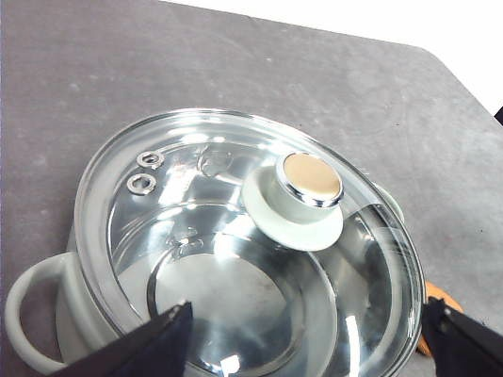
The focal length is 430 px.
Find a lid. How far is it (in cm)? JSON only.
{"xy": [250, 254], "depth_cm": 38.3}
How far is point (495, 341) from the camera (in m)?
0.099
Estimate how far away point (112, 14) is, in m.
0.607
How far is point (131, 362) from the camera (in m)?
0.093
